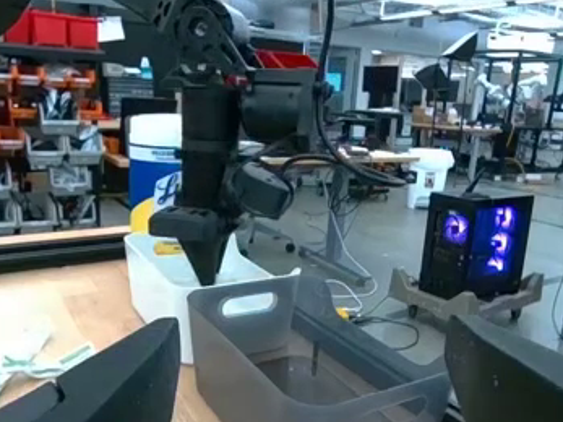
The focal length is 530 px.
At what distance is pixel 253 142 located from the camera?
0.52m

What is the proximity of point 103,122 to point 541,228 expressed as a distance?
345.9 centimetres

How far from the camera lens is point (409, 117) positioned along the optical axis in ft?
15.44

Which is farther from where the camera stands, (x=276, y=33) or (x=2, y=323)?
(x=276, y=33)

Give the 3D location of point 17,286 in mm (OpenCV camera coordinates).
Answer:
(-334, 95, 635)

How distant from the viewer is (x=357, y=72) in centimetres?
538.7

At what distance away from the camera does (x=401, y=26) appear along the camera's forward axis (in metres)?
5.35

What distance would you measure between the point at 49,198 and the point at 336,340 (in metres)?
2.10

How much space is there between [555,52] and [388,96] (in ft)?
5.67

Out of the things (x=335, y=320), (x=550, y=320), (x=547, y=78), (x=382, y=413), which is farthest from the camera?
(x=547, y=78)

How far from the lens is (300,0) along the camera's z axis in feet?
17.54

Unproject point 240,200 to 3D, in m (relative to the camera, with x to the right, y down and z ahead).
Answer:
(-0.041, -0.010, 0.514)

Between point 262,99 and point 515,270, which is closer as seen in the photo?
point 262,99

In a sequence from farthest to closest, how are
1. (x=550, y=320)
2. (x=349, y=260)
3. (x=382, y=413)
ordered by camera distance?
(x=349, y=260) > (x=550, y=320) > (x=382, y=413)

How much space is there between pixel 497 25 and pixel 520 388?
5.75 m

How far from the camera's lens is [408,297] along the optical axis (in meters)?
2.63

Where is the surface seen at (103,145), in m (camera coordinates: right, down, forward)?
(-0.826, -0.301, 2.395)

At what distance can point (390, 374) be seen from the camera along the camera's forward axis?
416mm

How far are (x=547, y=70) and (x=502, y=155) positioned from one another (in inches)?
35.72

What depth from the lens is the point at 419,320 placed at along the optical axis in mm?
2533

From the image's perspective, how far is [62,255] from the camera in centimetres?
72.0

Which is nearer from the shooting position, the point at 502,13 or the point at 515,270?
the point at 515,270

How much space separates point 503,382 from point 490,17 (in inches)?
227.44
